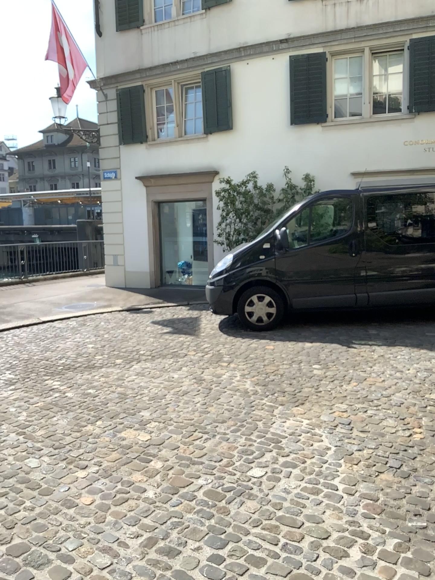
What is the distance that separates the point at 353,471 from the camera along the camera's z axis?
2838mm

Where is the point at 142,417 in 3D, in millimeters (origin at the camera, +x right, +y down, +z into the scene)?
(-598, 1016, 3832)

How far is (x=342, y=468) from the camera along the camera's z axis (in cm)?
287

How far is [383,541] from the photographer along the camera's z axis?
7.25ft

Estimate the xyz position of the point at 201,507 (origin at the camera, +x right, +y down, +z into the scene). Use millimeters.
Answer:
(-88, 1146, 2535)

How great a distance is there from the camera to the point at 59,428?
146 inches

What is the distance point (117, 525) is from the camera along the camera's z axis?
2.42m

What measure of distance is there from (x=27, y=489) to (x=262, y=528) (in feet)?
4.66

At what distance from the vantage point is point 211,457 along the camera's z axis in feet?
10.1

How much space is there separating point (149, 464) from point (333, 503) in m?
1.15

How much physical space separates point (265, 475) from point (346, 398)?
1423mm

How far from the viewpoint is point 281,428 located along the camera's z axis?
3488 millimetres

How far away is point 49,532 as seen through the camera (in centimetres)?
240

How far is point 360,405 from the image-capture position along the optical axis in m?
3.85

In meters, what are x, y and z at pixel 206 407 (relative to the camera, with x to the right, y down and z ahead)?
(-0.10, 0.97, 3.95)
